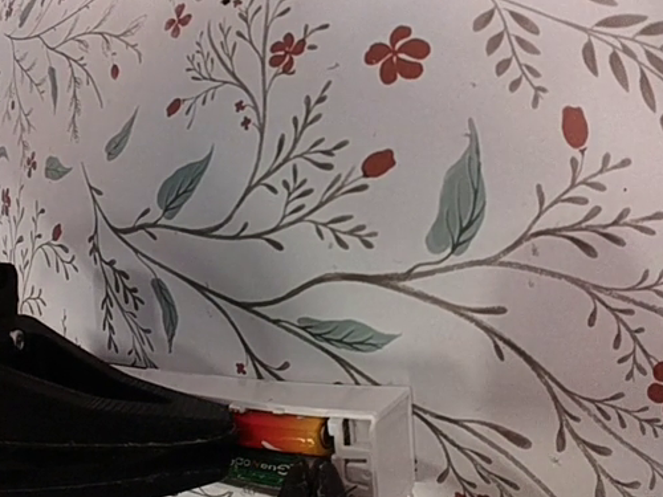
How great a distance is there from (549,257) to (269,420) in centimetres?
7.5

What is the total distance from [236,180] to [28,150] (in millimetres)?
168

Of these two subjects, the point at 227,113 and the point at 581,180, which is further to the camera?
the point at 227,113

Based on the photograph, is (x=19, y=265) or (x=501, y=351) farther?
(x=19, y=265)

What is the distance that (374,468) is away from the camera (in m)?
0.092

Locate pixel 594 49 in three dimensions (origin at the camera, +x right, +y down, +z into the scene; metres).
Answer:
(0.061, -0.045, 0.085)

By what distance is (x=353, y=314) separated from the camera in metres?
0.117

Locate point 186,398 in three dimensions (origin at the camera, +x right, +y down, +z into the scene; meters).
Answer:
(-0.036, 0.038, 0.105)

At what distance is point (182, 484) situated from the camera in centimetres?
9.3

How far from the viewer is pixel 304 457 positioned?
0.099 meters

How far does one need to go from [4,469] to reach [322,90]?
0.127 m

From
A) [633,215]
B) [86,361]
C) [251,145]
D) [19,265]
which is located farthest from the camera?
[19,265]

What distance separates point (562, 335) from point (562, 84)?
0.186ft

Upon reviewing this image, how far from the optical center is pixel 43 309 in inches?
8.08

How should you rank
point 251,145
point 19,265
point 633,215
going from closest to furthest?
point 633,215, point 251,145, point 19,265

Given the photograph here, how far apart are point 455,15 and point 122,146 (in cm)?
13.4

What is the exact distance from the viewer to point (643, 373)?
82mm

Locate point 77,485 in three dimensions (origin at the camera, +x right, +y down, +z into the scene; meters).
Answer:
(-0.055, 0.053, 0.079)

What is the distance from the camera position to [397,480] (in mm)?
100

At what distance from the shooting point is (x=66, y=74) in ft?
0.636

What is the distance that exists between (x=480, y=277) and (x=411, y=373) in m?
0.029

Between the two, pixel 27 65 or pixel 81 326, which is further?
pixel 27 65

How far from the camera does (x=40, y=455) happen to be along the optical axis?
0.275 ft
